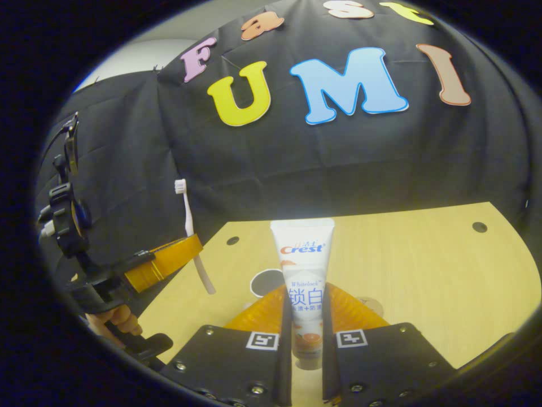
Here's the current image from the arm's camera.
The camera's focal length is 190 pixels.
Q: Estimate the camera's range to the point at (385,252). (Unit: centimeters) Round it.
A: About 37 centimeters.
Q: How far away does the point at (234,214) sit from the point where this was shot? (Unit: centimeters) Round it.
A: About 97 centimeters.
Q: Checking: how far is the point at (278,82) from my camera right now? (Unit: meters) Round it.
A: About 0.56 meters.
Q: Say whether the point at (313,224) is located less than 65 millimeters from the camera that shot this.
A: No.
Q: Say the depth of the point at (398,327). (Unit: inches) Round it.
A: About 2 inches.
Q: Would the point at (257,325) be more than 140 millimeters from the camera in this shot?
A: No.
